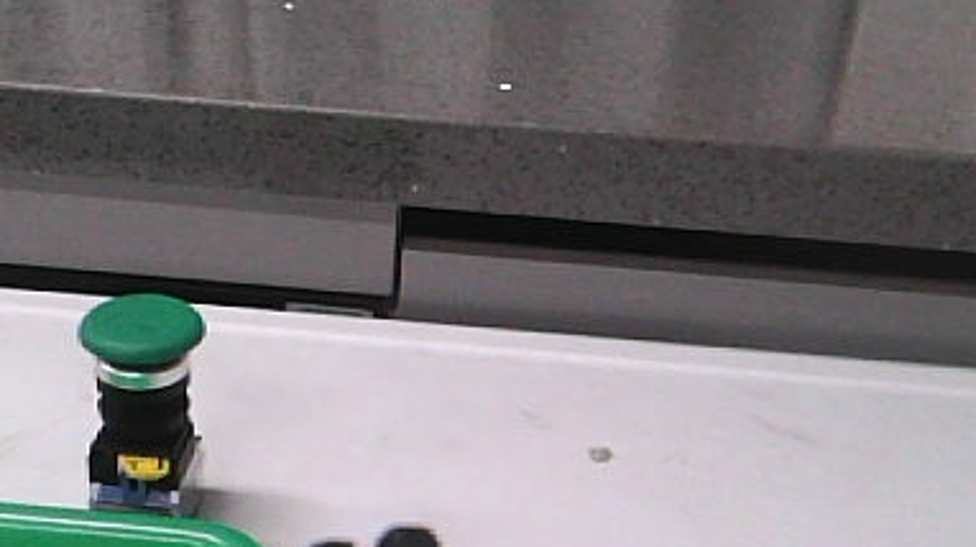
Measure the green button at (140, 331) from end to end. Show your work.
Real span ≈ 3.7 cm
Edges: (80, 331), (203, 331)
Span in pixels = 203 - 80 = 123 px
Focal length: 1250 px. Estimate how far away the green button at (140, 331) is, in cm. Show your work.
Depth = focal length · real span / span in pixels = 1250 · 3.7 / 123 = 37.6 cm
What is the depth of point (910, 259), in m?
0.532
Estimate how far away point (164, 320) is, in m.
0.387
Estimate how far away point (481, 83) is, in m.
0.554
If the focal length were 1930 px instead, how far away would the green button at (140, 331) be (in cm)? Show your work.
Depth = focal length · real span / span in pixels = 1930 · 3.7 / 123 = 58.1 cm
